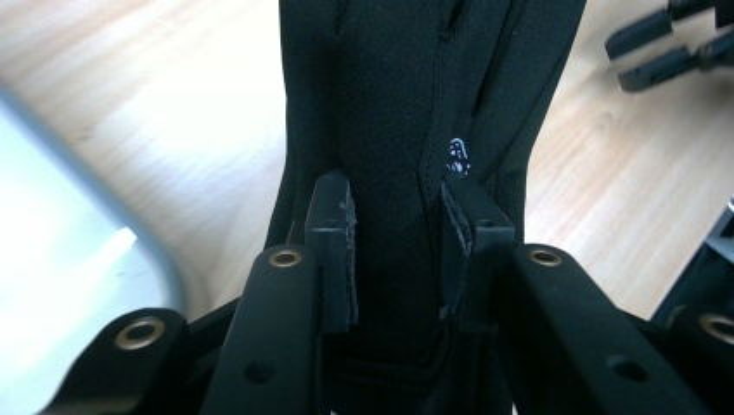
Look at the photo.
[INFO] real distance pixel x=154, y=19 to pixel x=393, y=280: 0.273 m
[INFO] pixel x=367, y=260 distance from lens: 0.100 m
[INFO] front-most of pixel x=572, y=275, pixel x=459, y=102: pixel x=572, y=275
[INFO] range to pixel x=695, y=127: 0.319 m
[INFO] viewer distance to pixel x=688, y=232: 0.292 m
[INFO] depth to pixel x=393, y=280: 0.100 m
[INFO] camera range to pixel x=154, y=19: 0.263 m
